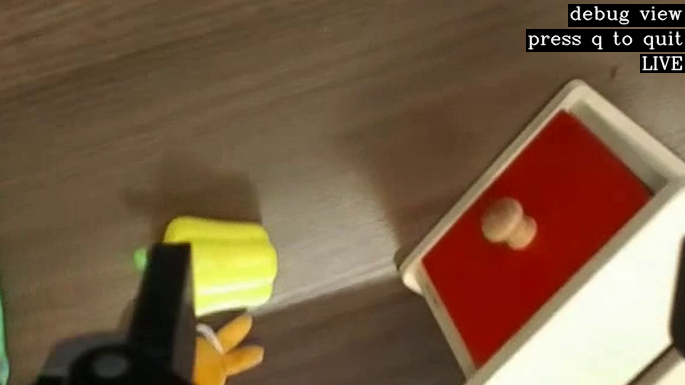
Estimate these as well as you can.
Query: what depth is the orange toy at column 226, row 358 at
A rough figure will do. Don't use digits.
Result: five hundred three millimetres
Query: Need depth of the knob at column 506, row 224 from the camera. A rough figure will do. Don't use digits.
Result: four hundred fifty-five millimetres
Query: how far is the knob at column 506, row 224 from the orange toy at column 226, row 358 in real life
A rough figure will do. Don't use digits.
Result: one hundred seventy-five millimetres
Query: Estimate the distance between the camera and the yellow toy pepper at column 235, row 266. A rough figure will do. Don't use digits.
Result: four hundred fifty-two millimetres
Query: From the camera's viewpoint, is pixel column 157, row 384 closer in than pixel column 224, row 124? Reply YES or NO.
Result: YES
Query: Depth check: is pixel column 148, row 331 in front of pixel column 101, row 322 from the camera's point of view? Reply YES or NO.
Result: YES
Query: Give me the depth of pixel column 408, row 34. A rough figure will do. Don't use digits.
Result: four hundred forty-seven millimetres
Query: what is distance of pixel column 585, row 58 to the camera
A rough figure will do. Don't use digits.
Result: four hundred seventy-seven millimetres
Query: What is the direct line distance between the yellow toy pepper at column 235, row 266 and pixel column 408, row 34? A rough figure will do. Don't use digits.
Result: one hundred forty-seven millimetres
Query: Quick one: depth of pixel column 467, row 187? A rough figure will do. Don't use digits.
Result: five hundred five millimetres
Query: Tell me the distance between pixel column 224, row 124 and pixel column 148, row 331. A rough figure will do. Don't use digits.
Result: three hundred thirty-four millimetres
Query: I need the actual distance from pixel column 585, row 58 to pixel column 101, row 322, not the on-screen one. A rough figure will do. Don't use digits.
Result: three hundred three millimetres
